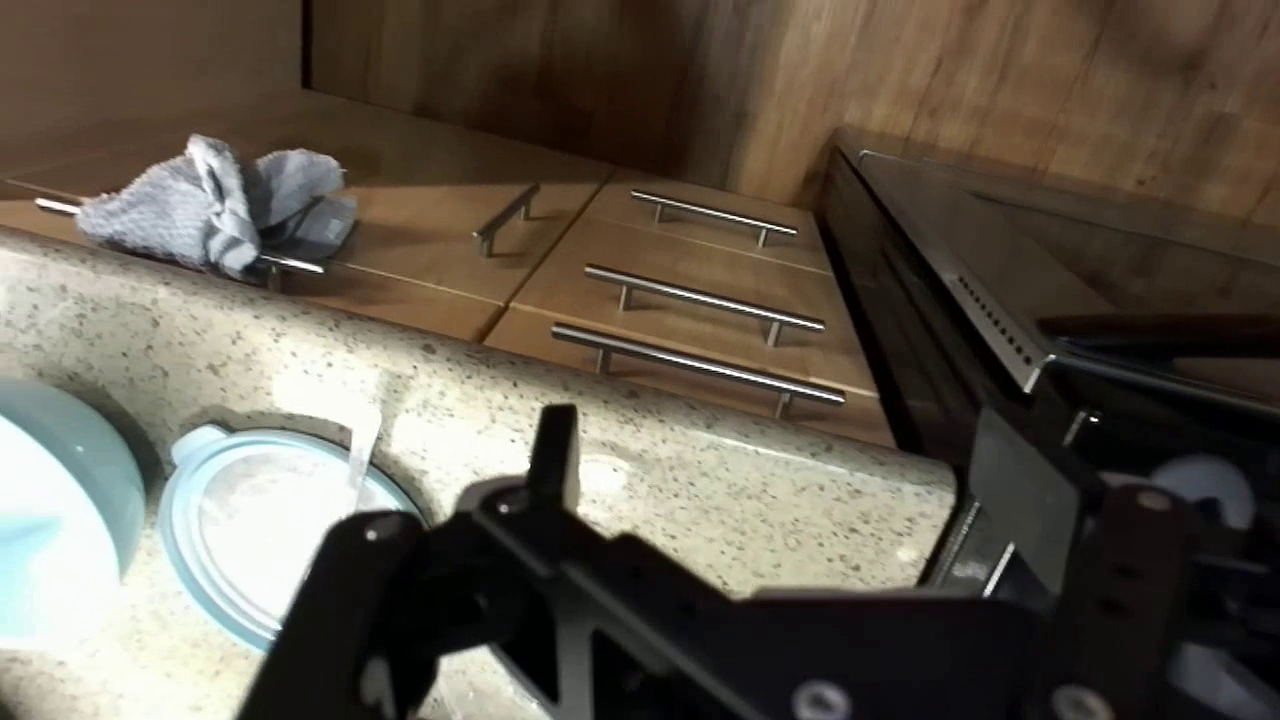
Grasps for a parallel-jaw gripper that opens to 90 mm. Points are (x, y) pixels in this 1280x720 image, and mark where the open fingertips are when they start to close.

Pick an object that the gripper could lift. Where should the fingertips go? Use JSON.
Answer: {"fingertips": [[169, 429], [237, 480]]}

